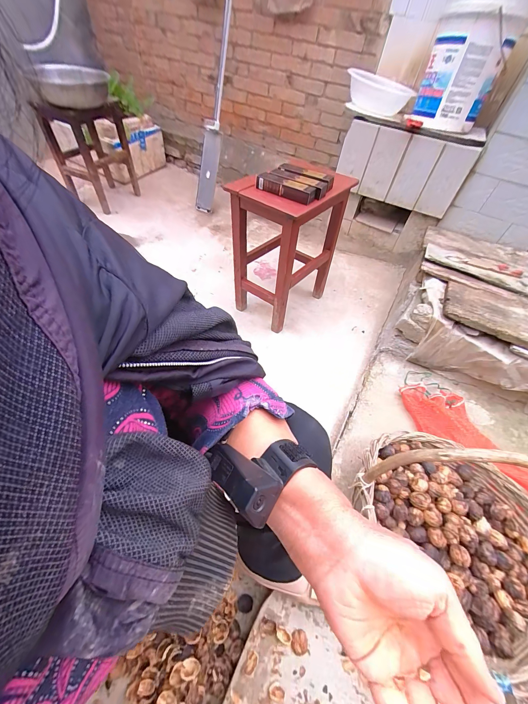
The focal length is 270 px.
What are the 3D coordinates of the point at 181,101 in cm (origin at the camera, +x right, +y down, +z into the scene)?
(-61.8, -188.4, 203.5)

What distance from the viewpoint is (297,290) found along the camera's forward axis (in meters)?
1.38

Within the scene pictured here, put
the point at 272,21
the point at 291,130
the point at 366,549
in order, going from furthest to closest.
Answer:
the point at 291,130, the point at 272,21, the point at 366,549

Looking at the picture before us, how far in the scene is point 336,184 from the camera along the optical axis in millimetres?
942

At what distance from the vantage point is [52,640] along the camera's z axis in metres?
0.11

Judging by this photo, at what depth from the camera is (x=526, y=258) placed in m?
1.29

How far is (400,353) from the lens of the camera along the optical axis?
1064mm

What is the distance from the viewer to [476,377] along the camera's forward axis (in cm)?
96.2

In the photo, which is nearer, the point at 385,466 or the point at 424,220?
the point at 385,466

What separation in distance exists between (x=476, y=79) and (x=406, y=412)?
62.66 inches

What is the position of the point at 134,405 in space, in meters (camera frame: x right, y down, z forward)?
(-0.089, 0.036, 0.185)

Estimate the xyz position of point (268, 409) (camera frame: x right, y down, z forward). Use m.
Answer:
(0.004, 0.056, 0.267)

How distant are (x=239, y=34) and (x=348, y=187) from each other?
1.43m

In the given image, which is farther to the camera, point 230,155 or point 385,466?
point 230,155

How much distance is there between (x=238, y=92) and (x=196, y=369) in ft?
7.49

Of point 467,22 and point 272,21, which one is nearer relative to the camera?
point 467,22

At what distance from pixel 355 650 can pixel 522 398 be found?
114.7cm

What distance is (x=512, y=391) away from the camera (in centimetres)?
95.3

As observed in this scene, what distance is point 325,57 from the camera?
155.1cm

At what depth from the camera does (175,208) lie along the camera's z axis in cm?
198.2

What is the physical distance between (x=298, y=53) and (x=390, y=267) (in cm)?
131.8

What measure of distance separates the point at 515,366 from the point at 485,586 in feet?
2.24

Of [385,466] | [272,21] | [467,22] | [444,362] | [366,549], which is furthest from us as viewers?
[272,21]
